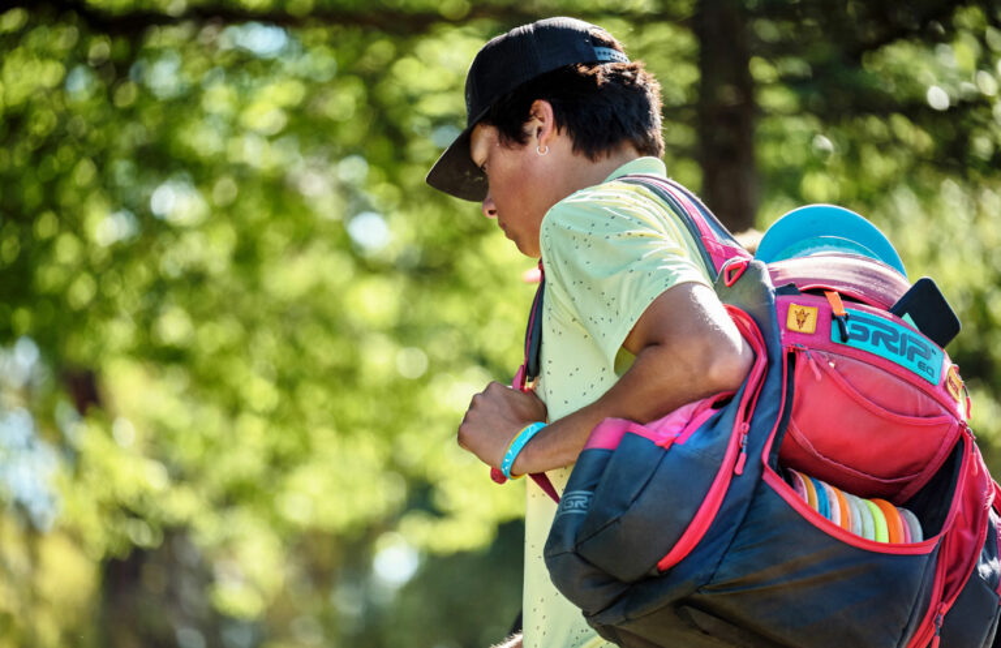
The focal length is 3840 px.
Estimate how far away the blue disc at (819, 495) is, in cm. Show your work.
Opposite edges: (813, 479), (830, 520)
Real size ≈ 4.5 cm
Apparent size = √((830 − 813)² + (520 − 479)²) = 44 px
Depth = focal length × real size ÷ apparent size = 3840 × 4.5 ÷ 44 = 392.7 cm
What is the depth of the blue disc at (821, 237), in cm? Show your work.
Opposite edges: (755, 253), (905, 268)
Real size ≈ 16.3 cm
Apparent size = √((905 − 755)² + (268 − 253)²) = 151 px
Depth = focal length × real size ÷ apparent size = 3840 × 16.3 ÷ 151 = 414.5 cm
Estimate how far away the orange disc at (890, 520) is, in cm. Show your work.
Opposite edges: (880, 499), (901, 543)
Real size ≈ 4.8 cm
Apparent size = √((901 − 880)² + (543 − 499)²) = 49 px
Depth = focal length × real size ÷ apparent size = 3840 × 4.8 ÷ 49 = 376.2 cm
